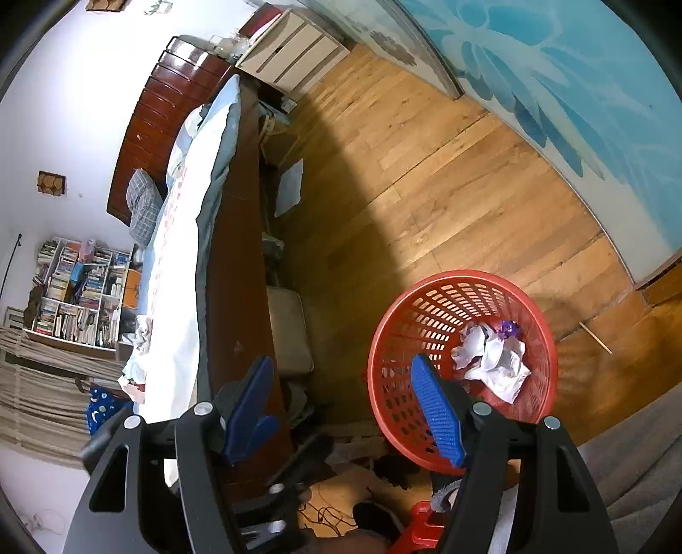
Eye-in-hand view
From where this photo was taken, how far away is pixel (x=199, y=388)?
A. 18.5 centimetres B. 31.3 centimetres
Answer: B.
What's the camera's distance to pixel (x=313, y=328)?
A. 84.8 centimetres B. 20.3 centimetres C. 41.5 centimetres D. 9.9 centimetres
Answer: A.
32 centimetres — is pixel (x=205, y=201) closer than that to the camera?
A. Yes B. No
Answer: B.
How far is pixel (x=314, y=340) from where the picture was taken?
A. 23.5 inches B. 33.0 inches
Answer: B.
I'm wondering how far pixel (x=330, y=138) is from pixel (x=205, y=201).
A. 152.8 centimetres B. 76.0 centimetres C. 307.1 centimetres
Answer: B.
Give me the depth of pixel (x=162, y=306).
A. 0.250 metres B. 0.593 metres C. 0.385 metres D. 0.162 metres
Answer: C.
